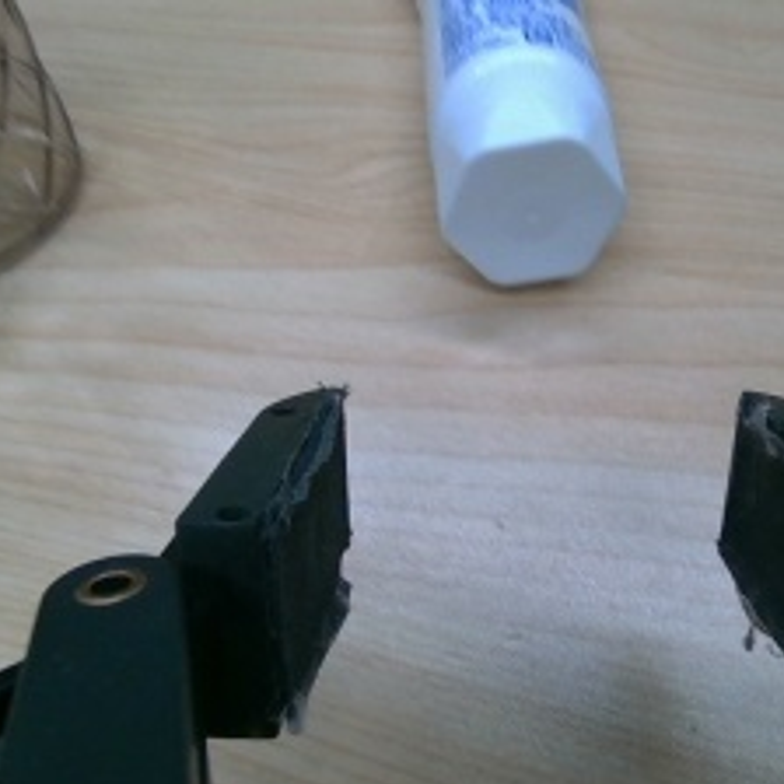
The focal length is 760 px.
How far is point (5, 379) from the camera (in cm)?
15.7
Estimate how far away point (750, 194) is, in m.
0.19
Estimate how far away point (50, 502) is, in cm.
14.2
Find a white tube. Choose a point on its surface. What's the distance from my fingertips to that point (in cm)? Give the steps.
Where the fingertips would meet: pixel (534, 464), depth ≈ 11.2 cm
White tube: pixel (530, 183), depth ≈ 14.2 cm
Ahead = object depth − fingertip depth = 14.2 − 11.2 = 3.0 cm
Right of the fingertips ≈ 0.2 cm
Down from the fingertips ≈ -5.1 cm
Total distance = √(ahead² + right² + down²) = √(3.0² + 0.2² + (-5.1)²) = 5.9 cm
